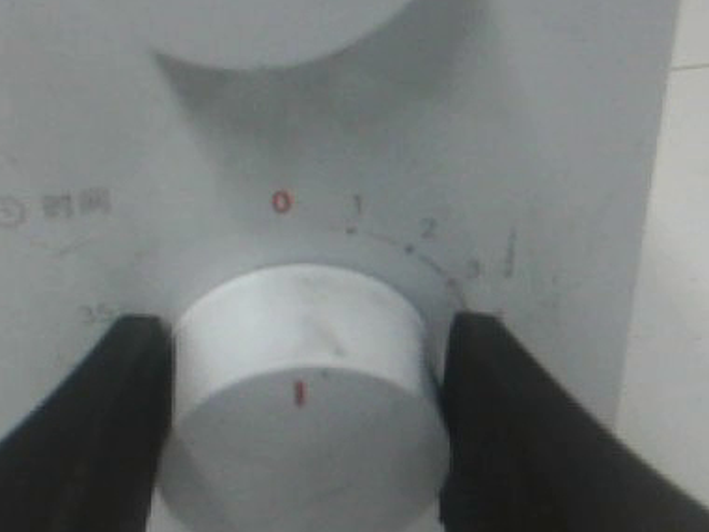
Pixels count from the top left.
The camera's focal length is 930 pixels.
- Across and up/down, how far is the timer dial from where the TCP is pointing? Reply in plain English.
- To face the timer dial head-on, the hand should translate 1 mm left and 12 mm up.
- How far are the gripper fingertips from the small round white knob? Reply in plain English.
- The gap from the gripper tips to the small round white knob is around 13 mm.
